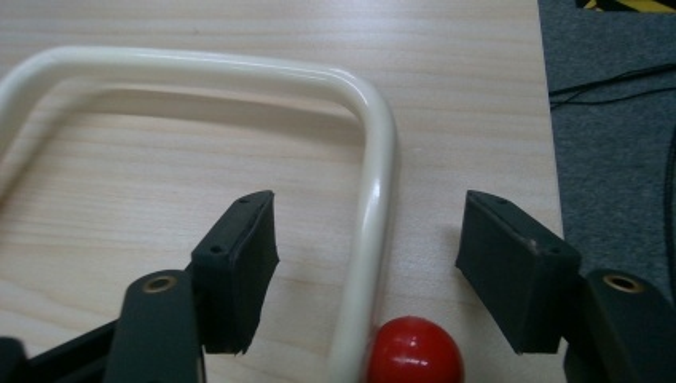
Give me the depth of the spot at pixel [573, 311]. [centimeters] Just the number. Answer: 6.4
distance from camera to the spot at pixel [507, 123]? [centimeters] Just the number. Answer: 13.2
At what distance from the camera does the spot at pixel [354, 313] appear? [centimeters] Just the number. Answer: 9.9
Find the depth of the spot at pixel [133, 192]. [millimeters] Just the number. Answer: 139
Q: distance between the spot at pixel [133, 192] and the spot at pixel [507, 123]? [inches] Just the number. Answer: 5.9
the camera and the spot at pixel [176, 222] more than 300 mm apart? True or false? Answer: False
